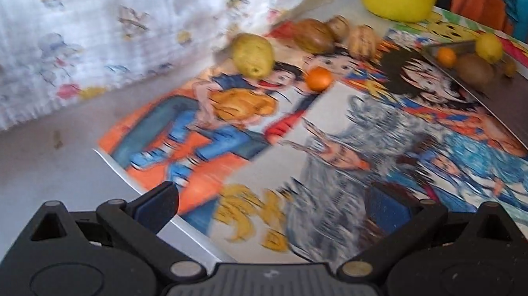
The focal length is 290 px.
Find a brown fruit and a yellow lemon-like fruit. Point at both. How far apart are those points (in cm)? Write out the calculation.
Brown fruit: pixel (311, 35), depth ≈ 42.0 cm
Yellow lemon-like fruit: pixel (489, 47), depth ≈ 39.1 cm
Gap in the image plane ≈ 31.4 cm
Depth gap = 42.0 - 39.1 = 2.9 cm
Total distance = √(gap in the image plane² + depth gap²) = √(31.4² + 2.9²) = 31.5 cm
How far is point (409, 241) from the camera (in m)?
0.066
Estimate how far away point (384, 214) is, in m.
0.112
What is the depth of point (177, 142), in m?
0.274
